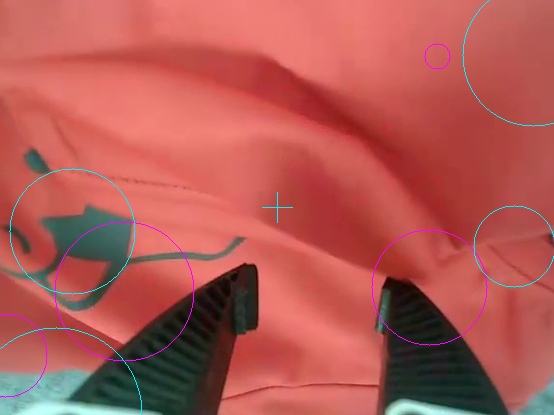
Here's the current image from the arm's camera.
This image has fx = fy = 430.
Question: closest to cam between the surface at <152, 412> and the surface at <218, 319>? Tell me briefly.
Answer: It's the surface at <152, 412>.

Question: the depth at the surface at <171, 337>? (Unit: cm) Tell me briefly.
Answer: Roughly 9.8 centimetres.

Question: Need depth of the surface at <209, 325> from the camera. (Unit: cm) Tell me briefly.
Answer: Looks like 10.4 centimetres.

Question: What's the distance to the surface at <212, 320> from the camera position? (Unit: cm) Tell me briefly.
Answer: The depth is 10.4 centimetres.

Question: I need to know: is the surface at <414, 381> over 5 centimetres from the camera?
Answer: yes

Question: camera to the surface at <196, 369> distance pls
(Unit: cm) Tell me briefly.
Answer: Its depth is about 9.1 centimetres.

